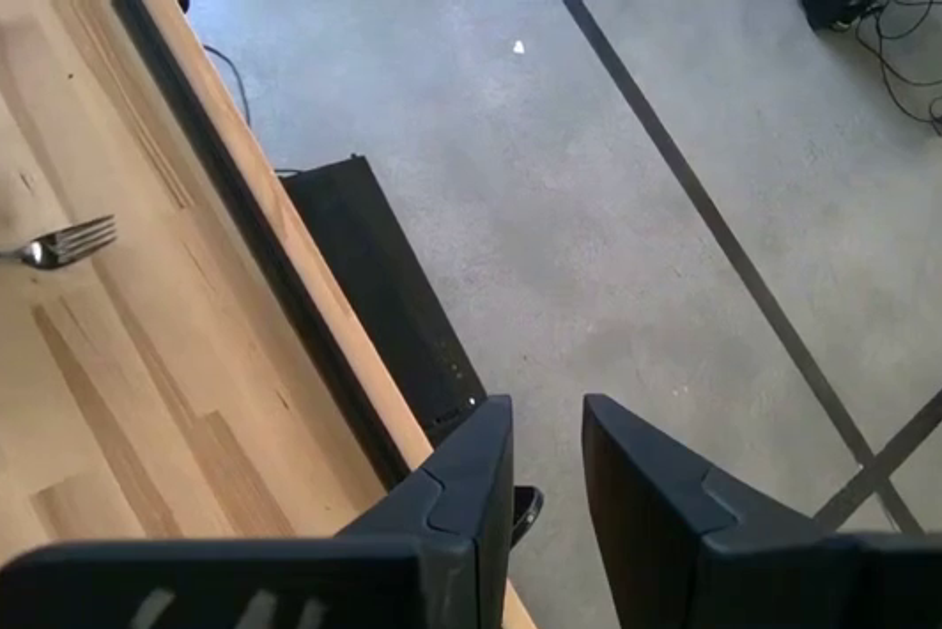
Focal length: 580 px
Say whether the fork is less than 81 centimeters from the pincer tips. Yes
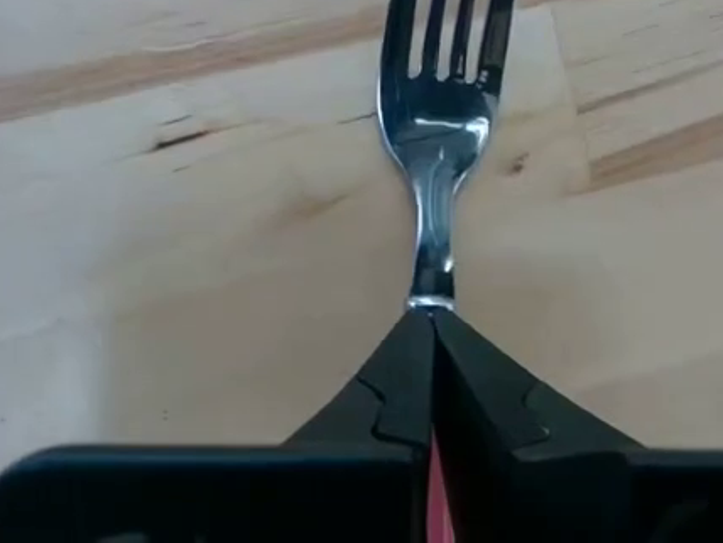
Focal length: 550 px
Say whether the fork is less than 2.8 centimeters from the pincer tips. No
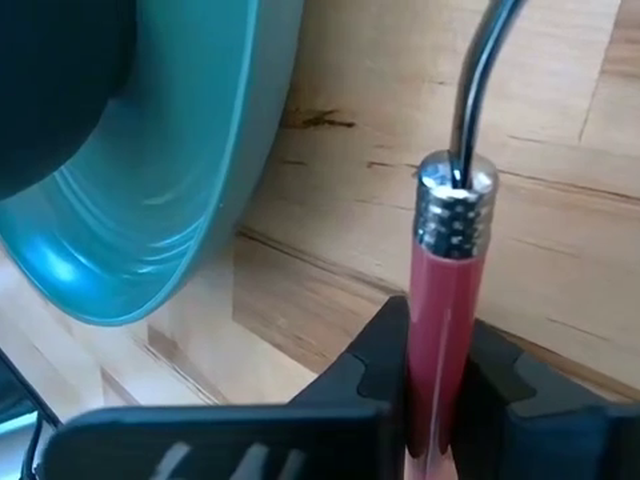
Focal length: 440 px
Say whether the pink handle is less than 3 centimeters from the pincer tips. No
